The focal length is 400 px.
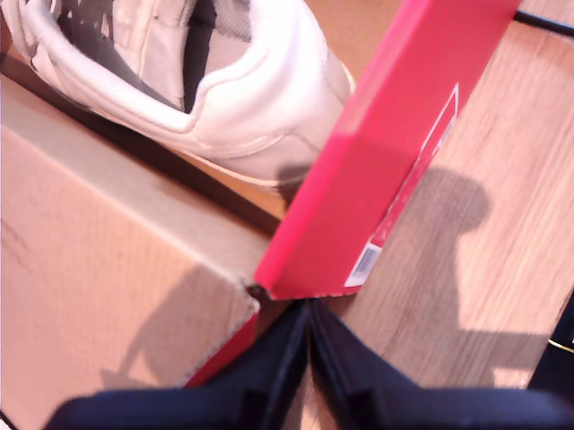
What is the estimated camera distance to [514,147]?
0.19 metres

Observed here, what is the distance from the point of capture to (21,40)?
172 mm

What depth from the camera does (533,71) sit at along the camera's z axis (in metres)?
0.19

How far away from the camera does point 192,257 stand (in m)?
0.10

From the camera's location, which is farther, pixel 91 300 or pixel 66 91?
pixel 66 91

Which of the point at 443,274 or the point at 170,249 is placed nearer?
the point at 170,249

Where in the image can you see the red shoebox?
(377, 160)

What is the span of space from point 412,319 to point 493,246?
0.161 ft

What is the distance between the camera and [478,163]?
190 mm

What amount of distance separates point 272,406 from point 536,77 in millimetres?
189

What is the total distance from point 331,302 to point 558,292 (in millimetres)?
98

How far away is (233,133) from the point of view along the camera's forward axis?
0.455 feet

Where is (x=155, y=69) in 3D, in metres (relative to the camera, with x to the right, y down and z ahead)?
(-0.065, -0.071, 0.186)

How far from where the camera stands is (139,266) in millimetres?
107

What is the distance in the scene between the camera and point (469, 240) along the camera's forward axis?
0.19 metres

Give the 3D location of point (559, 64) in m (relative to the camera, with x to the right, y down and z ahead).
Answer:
(0.119, -0.073, 0.185)

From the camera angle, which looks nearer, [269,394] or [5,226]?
[269,394]

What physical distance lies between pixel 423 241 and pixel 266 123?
0.324ft
